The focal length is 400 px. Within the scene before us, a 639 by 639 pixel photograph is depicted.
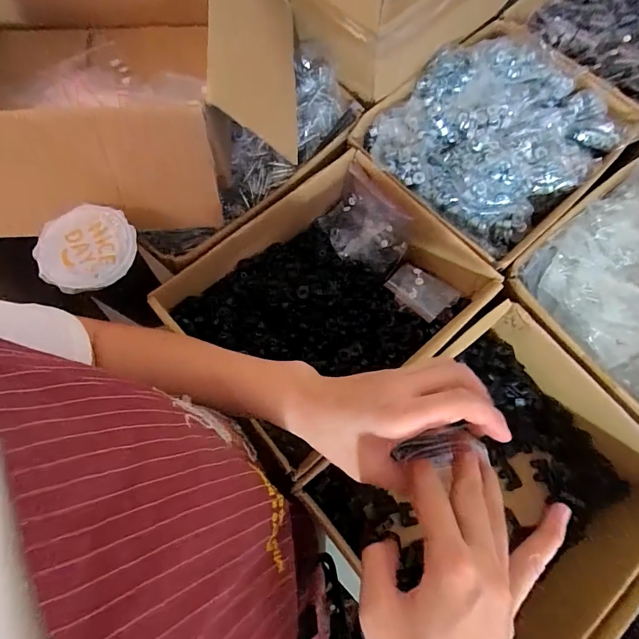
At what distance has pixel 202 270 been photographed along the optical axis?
46.1 centimetres

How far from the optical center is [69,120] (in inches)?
13.33

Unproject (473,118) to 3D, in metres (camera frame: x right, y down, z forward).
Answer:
(0.197, -0.257, 0.507)

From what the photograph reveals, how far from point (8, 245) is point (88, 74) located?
0.767 ft

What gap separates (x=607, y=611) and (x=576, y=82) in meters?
0.600

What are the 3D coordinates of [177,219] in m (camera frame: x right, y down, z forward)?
(-0.151, -0.106, 0.420)

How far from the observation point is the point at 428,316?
0.505m

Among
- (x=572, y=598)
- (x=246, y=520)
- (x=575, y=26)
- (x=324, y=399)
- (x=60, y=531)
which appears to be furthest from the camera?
(x=575, y=26)

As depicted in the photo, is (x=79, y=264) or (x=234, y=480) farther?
(x=79, y=264)

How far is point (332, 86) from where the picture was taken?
53.1cm

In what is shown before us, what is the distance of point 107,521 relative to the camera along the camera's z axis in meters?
0.192

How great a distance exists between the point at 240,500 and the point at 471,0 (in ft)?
2.064

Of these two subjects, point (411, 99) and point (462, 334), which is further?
point (411, 99)

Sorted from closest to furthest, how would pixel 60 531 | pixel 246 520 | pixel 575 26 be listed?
pixel 60 531, pixel 246 520, pixel 575 26

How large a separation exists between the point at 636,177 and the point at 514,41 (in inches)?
9.78

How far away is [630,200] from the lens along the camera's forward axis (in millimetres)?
486

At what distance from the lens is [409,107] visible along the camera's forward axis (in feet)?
1.741

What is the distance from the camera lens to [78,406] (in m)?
0.217

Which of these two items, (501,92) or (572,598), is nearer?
(572,598)

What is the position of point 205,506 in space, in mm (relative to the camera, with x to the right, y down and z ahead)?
(-66, 109, 231)

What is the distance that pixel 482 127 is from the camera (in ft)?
1.657

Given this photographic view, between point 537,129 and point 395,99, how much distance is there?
0.606 ft

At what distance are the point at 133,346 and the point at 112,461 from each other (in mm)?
176
